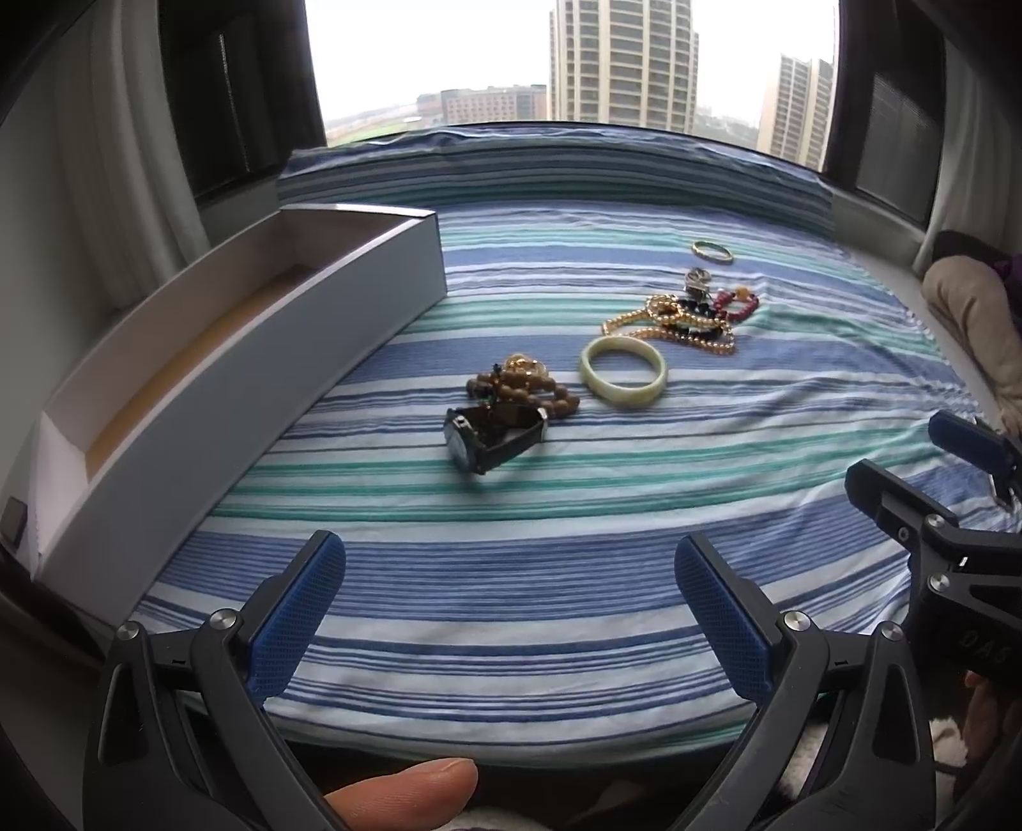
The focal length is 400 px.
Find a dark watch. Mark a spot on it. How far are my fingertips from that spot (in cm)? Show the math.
Where the fingertips would meet: pixel (507, 526), depth ≈ 13.1 cm
Dark watch: pixel (477, 440), depth ≈ 25.0 cm
Ahead = object depth - fingertip depth = 25.0 - 13.1 = 11.9 cm
Right of the fingertips ≈ -1.9 cm
Down from the fingertips ≈ -2.4 cm
Distance = sqrt(ahead^2 + right^2 + down^2) = sqrt(11.9^2 + (-1.9)^2 + (-2.4)^2) = 12.3 cm
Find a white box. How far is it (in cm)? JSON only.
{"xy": [211, 367], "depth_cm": 21.3}
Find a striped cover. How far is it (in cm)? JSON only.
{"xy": [509, 615], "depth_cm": 20.3}
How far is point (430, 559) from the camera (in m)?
0.23
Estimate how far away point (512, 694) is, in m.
0.17
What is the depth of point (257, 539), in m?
0.23
